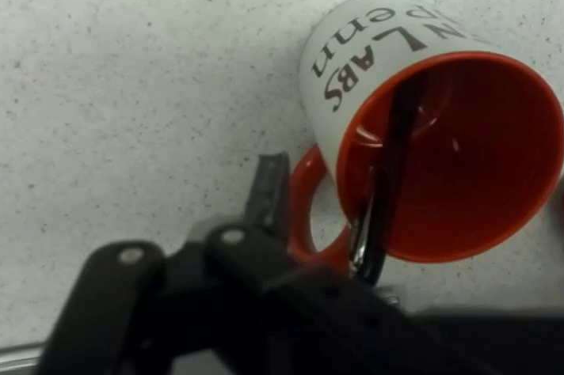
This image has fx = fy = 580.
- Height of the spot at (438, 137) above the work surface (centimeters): 3
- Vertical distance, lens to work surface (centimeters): 27
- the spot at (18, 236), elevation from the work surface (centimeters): 0
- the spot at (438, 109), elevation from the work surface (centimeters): 2
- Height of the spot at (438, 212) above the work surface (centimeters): 7
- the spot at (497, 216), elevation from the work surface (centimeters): 9
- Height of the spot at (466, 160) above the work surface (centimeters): 5
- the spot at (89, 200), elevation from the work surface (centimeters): 0
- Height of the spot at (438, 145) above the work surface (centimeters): 3
